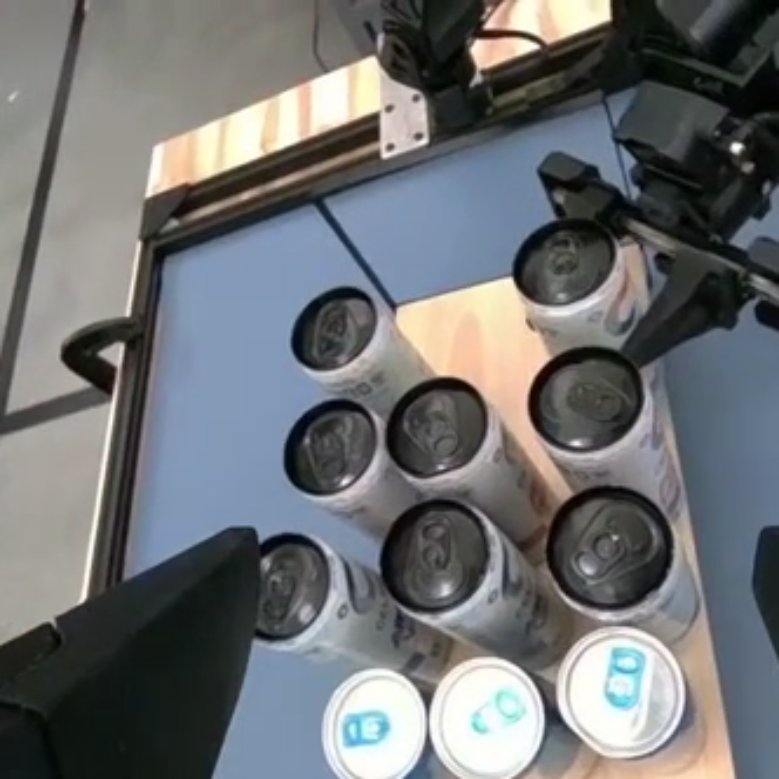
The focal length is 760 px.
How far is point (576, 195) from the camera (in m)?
0.45
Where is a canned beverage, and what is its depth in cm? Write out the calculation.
Pixel: (503, 740)
Endpoints: (457, 776), (545, 702)
Span in the image = sqrt((545 - 457)^2 + (776 - 702)^2) = 115 px
Physical span ≈ 4.9 cm
Distance from the camera = focal length * physical span / span in the image = 760 * 4.9 / 115 = 32.4 cm
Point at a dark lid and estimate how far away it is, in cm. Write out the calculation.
Pixel: (611, 531)
Endpoints: (547, 549), (672, 549)
Span in the image = 672 - 547 = 125 px
Physical span ≈ 5.1 cm
Distance from the camera = focal length * physical span / span in the image = 760 * 5.1 / 125 = 31.0 cm
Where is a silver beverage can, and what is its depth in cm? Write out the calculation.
Pixel: (355, 353)
Endpoints: (320, 381), (393, 319)
Span in the image = sqrt((393 - 320)^2 + (381 - 319)^2) = 96 px
Physical span ≈ 5.2 cm
Distance from the camera = focal length * physical span / span in the image = 760 * 5.2 / 96 = 41.2 cm
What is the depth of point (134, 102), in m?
2.59
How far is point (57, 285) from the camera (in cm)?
228.8
